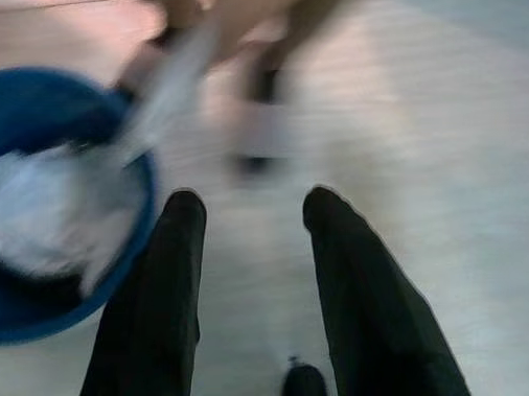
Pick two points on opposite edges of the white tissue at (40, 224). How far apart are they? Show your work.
Physical size ≈ 16.3 cm
Edge pixels: (27, 276), (62, 146)
Size in the image = √((62 − 27)² + (276 − 146)²) = 135 px
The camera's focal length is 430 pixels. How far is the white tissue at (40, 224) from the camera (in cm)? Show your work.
Depth = focal length × physical size ÷ size in the image = 430 × 16.3 ÷ 135 = 51.9 cm
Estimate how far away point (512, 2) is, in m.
0.84
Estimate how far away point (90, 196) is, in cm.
52.9
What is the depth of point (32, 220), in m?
0.51
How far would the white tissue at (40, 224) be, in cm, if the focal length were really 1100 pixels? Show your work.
Depth = focal length × physical size ÷ size in the image = 1100 × 16.3 ÷ 135 = 132.8 cm
